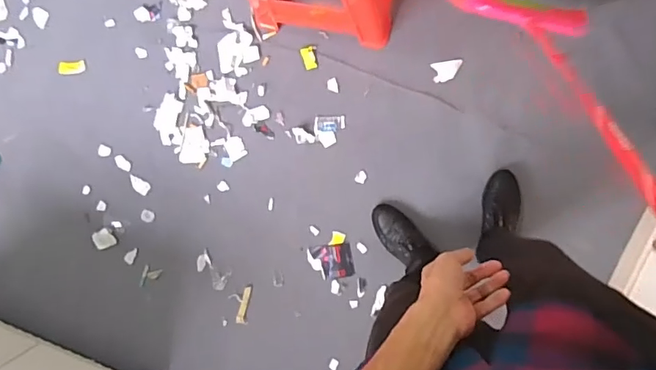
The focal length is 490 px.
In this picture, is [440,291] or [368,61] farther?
[368,61]

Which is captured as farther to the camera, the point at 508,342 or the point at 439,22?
the point at 439,22

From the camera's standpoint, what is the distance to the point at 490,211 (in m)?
1.30

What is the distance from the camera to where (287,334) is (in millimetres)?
1467

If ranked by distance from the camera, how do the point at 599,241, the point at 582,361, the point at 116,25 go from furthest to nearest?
1. the point at 116,25
2. the point at 599,241
3. the point at 582,361

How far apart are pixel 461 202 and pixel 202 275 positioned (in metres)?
0.79

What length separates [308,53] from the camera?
1.36 metres

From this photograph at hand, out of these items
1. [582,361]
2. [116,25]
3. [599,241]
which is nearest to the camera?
[582,361]

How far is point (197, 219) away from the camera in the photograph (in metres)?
1.46

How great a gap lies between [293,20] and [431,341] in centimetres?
104.4

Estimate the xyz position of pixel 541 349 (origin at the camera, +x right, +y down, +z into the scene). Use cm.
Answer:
(21.7, 16.7, 50.9)

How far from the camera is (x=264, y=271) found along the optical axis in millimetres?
1469

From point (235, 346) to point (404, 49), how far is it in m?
1.00

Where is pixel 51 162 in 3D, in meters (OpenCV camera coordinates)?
(-0.846, -0.068, 1.489)

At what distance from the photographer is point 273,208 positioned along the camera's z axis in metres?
1.44

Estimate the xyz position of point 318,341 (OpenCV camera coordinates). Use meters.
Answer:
(-0.030, 0.459, 1.457)

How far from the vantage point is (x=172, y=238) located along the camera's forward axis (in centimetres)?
148.2

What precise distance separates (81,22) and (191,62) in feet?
1.17

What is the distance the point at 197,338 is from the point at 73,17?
1021 millimetres

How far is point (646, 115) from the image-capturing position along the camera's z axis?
1.29 meters

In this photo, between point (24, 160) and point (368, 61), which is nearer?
point (368, 61)

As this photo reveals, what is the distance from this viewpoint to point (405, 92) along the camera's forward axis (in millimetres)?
1359

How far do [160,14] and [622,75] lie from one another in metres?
1.26
